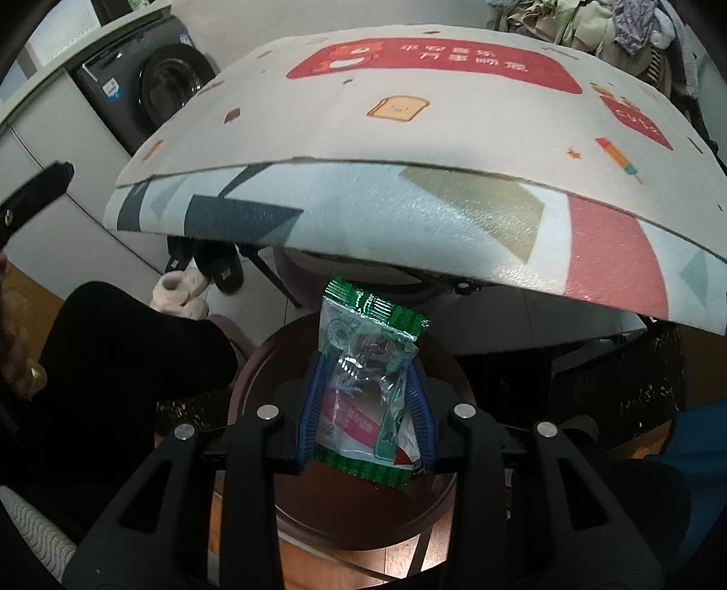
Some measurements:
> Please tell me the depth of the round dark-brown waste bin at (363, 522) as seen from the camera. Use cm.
20.1 cm.
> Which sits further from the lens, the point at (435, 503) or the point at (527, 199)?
The point at (435, 503).
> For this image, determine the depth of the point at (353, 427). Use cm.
10.8 cm.
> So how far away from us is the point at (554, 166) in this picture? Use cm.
13.5 cm.
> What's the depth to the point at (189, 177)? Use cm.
21.1 cm.
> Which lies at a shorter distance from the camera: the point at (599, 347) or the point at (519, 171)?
The point at (519, 171).
